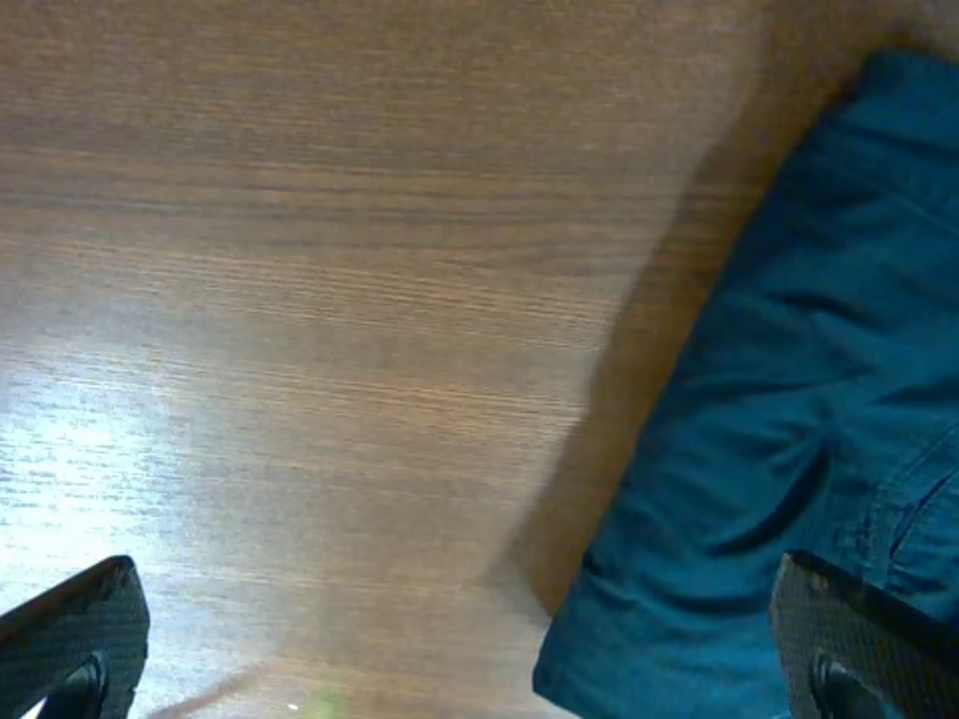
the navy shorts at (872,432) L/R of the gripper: Right.
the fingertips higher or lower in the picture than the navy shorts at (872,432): Lower.
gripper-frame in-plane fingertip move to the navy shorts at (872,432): 15.7 cm right, 6.1 cm down.
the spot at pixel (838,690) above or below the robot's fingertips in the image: Below.
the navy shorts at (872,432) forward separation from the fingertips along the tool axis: 13.9 cm.
